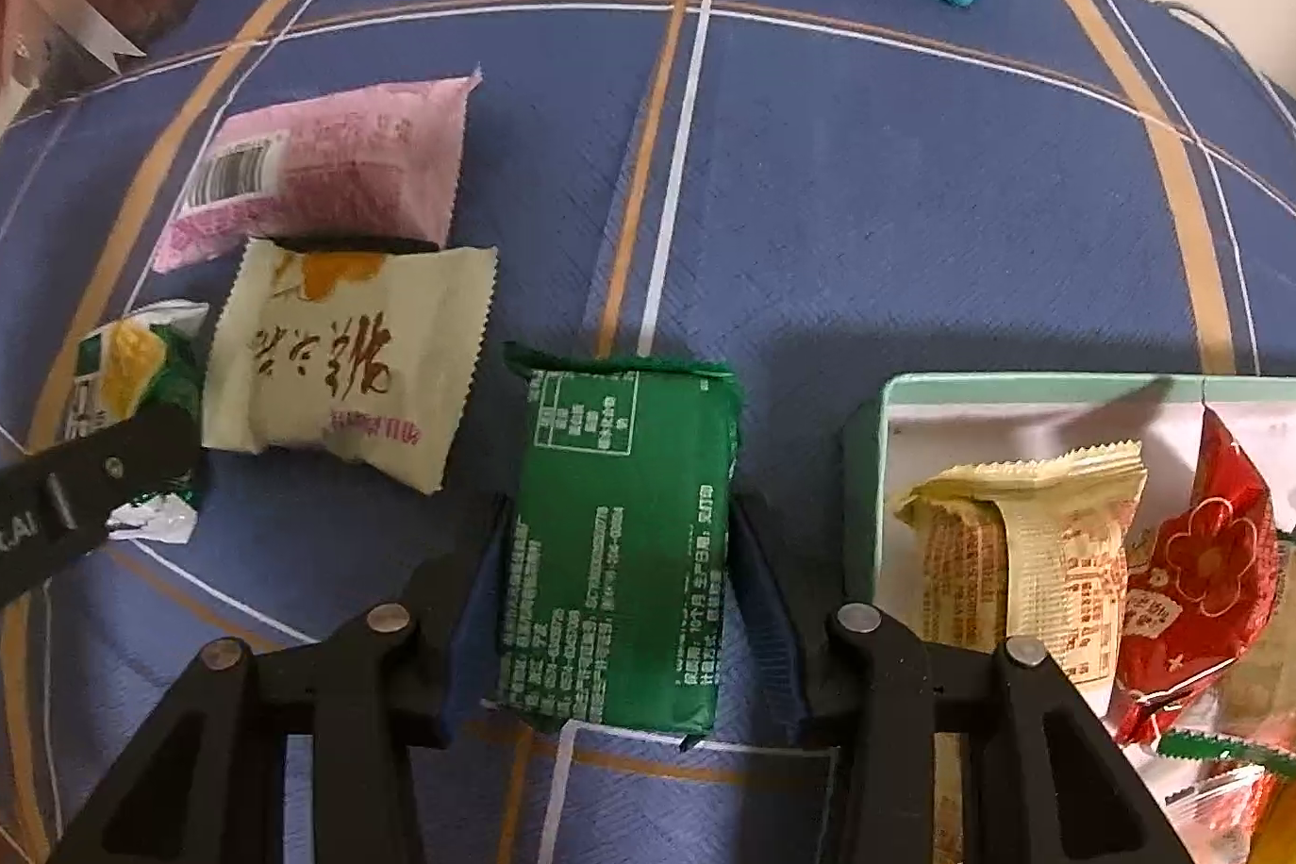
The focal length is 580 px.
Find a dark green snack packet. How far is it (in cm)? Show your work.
Pixel: (619, 540)
Endpoints: (514, 532), (725, 549)
Size in pixels = sqrt((725 - 514)**2 + (549 - 532)**2) = 212 px
Real size ~ 3.7 cm
Depth = focal length * real size / size in pixels = 580 * 3.7 / 212 = 10.1 cm
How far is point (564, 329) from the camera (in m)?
0.144
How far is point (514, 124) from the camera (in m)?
0.171
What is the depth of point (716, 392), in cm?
10.6
